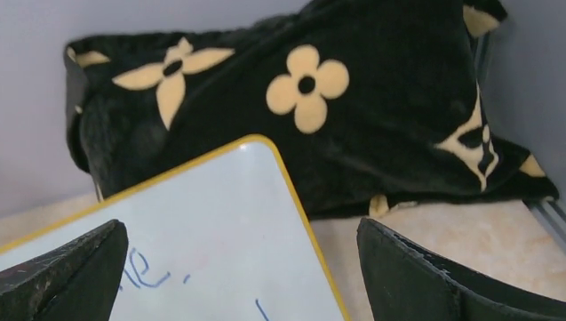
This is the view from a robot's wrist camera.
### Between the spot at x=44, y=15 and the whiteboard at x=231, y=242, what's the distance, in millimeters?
Around 450 mm.

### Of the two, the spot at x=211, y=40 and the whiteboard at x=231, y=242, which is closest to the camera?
The whiteboard at x=231, y=242 is the nearer one.

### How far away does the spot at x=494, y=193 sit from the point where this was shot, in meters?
About 0.588 m from the camera.

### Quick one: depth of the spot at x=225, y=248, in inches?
It's about 16.0 in away.

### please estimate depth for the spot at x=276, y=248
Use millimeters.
It's 416 mm away.

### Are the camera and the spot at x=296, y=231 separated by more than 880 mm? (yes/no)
no

